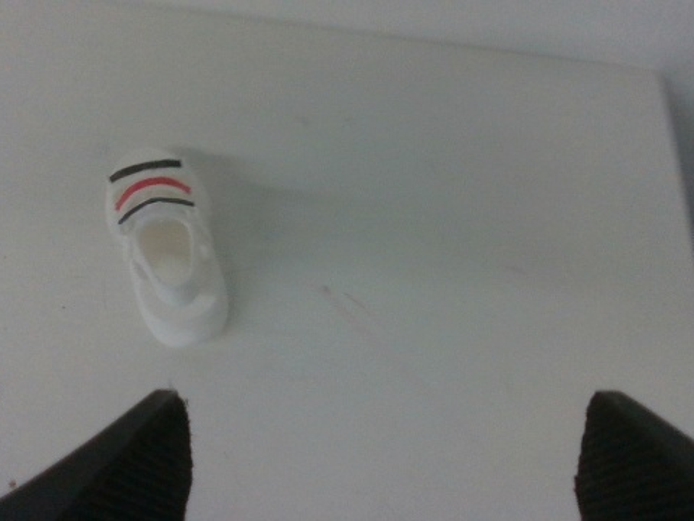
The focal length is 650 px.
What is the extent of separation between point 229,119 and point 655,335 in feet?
1.012

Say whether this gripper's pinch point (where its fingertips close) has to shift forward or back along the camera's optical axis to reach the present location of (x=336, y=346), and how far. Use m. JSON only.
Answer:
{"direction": "forward", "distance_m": 0.258}

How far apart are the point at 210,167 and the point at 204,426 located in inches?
6.75

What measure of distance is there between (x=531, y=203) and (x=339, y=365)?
174 millimetres

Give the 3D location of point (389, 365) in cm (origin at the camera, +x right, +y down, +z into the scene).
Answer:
(2.4, 6.0, 37.3)

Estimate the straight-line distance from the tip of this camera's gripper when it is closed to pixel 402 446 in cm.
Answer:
24.3

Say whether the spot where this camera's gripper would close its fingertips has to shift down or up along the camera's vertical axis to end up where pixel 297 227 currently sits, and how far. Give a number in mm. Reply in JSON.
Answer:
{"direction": "up", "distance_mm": 52}

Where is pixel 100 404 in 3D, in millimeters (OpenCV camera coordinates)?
(-131, 77, 351)

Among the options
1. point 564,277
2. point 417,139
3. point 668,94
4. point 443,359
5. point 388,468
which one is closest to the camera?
point 388,468

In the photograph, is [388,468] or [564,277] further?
[564,277]

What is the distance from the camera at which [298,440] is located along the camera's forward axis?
1.145 feet

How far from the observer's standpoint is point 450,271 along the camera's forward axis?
1.334 feet

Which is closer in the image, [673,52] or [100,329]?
[100,329]

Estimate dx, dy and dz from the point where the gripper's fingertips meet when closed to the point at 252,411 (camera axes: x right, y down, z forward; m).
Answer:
(-0.059, 0.050, 0.236)

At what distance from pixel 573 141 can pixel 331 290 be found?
212 millimetres

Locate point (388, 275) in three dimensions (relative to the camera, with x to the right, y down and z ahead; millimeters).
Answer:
(25, 9, 402)

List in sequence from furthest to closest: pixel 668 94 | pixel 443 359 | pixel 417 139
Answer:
pixel 668 94 > pixel 417 139 > pixel 443 359

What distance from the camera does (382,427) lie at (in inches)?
13.97

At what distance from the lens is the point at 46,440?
1.117 ft

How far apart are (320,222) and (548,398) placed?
0.568 ft

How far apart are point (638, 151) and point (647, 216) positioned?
0.057 m

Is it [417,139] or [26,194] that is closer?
[26,194]

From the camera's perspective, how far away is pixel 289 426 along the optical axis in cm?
35.2

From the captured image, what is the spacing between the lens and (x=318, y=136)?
45.1 centimetres

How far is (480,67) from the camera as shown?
19.50 inches

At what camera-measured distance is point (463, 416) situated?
36.1 cm

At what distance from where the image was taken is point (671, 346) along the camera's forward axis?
391mm
